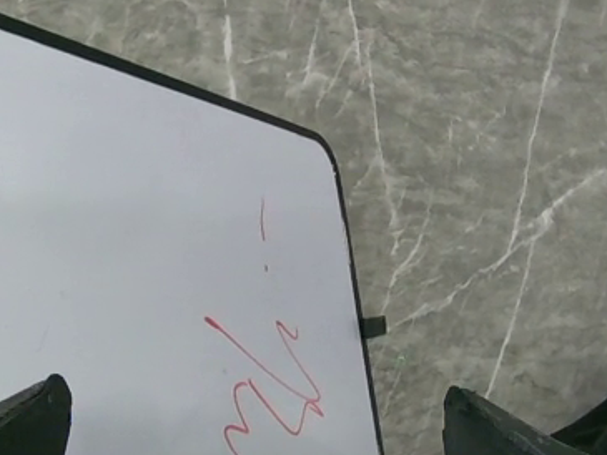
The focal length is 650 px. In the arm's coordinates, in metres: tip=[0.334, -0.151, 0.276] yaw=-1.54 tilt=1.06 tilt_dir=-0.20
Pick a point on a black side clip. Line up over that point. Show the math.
Black side clip: pixel (373, 326)
Spot straight below the gripper: (154, 404)
Gap right in the picture ≈ 0.163 m
Gap up in the picture ≈ 0.054 m
Picture right, in the arm's axes = (cos(yaw), sin(yaw)) = (cos(-1.54), sin(-1.54)) = (0.031, -1.000)
Picture up, in the arm's axes = (-sin(yaw), cos(yaw)) = (1.000, 0.031)
Move = gap right × picture right + gap up × picture up = 0.163 × (0.031, -1.000) + 0.054 × (1.000, 0.031) = (0.059, -0.161) m
Target = tip + move = (0.334, -0.151) + (0.059, -0.161) = (0.393, -0.312) m
Distance to move = √(0.059² + (-0.161)²) = 0.171 m
Lined up before moving (within 0.02 m)? 0.171 ≥ 0.02, so no
